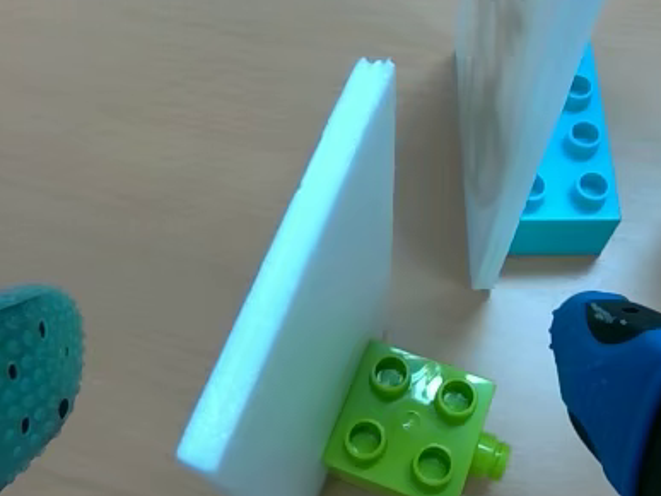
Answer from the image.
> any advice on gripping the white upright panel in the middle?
Grip it gently across its thin faces, since it looks like light foam that could dent.
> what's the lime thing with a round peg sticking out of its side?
It looks like a toy building brick with four studs on top and a peg on one side.
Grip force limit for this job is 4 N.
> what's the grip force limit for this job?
The grip force limit is 4 N.
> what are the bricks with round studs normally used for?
They're toy building bricks, used for clicking together into models.
> Between the spot located at (308, 303) and point (458, 223), which is nearer the lens?
the spot located at (308, 303)
